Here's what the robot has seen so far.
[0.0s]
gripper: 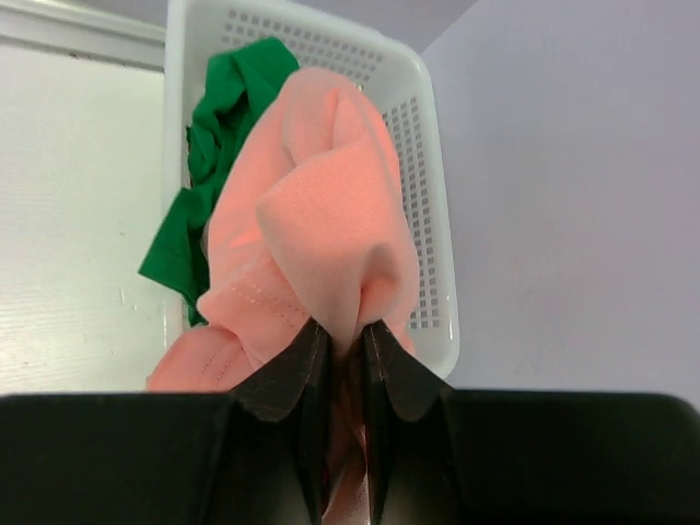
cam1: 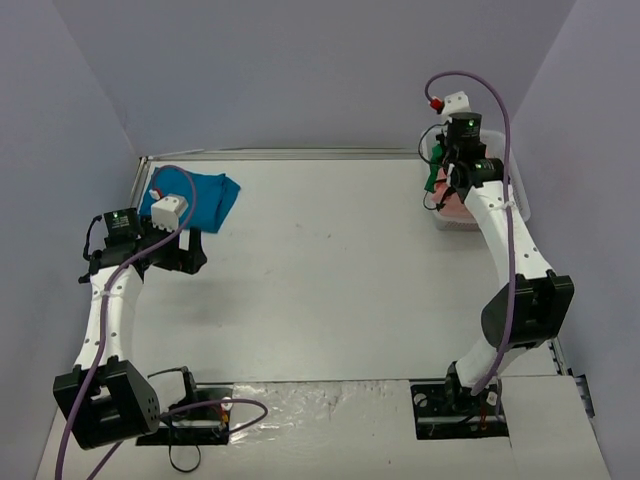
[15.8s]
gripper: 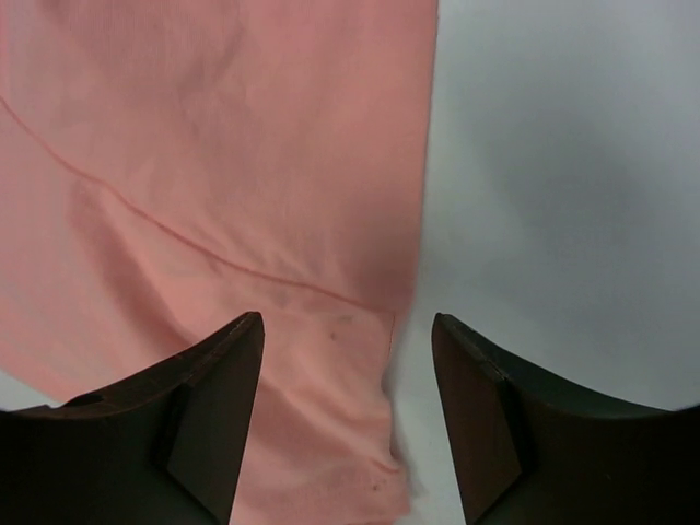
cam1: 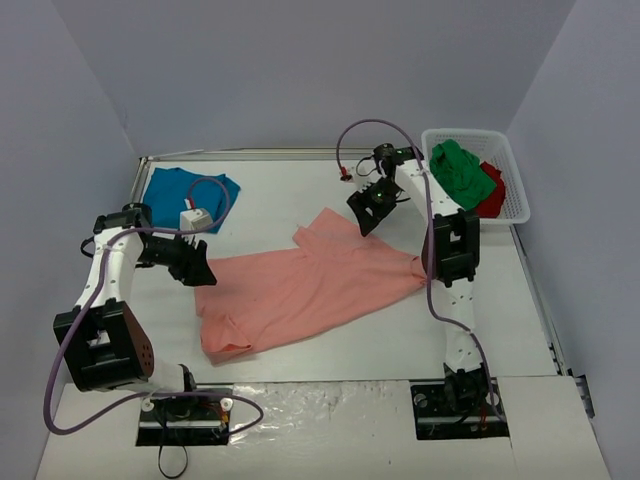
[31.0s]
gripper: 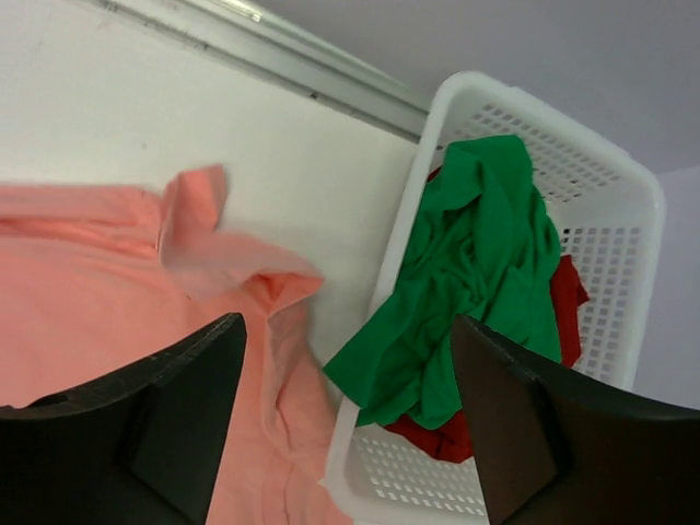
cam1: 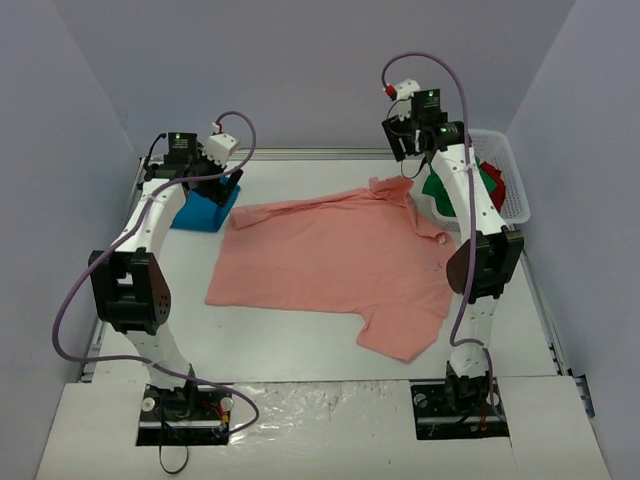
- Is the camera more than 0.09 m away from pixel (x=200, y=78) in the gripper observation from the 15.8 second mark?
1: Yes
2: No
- 1
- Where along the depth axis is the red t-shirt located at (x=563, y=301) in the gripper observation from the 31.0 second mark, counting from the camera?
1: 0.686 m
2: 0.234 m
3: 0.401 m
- 3
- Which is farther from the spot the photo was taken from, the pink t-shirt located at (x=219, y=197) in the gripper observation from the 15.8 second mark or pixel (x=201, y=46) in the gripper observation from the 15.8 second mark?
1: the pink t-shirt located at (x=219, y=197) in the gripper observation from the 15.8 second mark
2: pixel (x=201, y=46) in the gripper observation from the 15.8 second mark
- 1
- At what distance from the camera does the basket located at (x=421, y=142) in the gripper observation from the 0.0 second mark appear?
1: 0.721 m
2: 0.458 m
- 2
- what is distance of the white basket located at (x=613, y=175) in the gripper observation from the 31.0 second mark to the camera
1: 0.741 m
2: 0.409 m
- 2
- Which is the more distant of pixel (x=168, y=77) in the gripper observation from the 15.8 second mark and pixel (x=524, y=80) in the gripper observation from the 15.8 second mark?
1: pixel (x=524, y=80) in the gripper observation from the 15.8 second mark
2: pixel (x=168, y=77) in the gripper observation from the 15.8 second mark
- 2
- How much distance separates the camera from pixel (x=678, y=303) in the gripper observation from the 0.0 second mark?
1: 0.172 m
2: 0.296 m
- 2
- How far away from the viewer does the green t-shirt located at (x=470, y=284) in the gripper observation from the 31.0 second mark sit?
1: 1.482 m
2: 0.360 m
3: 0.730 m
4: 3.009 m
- 2
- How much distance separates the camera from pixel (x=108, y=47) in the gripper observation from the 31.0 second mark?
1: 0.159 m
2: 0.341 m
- 2
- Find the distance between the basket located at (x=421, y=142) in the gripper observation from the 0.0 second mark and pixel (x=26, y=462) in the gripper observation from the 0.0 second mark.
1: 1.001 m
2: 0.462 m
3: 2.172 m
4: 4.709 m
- 2
